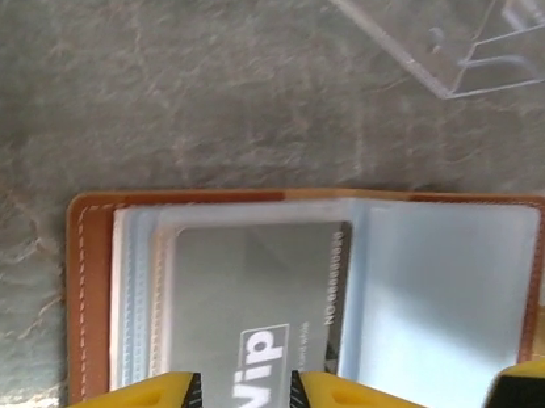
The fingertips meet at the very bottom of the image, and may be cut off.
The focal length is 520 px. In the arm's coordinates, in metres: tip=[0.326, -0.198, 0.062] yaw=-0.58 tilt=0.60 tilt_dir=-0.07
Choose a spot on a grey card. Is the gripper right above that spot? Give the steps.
Grey card: pixel (250, 307)
Where the gripper would land: (167, 324)
Offset right in the picture ≈ 0.022 m
Offset up in the picture ≈ 0.000 m
Picture right, in the arm's axes = (cos(yaw), sin(yaw)) = (cos(-0.58), sin(-0.58)) = (0.836, -0.548)
Picture up, in the arm's axes = (-sin(yaw), cos(yaw)) = (0.548, 0.836)
Move = offset right × picture right + offset up × picture up = 0.022 × (0.836, -0.548) + 0.000 × (0.548, 0.836) = (0.018, -0.012) m
Target = tip + move = (0.326, -0.198) + (0.018, -0.012) = (0.344, -0.210) m
Length of the move = √(0.018² + (-0.012)²) = 0.022 m
Lined up (within 0.02 m)? 0.022 ≥ 0.02, so no
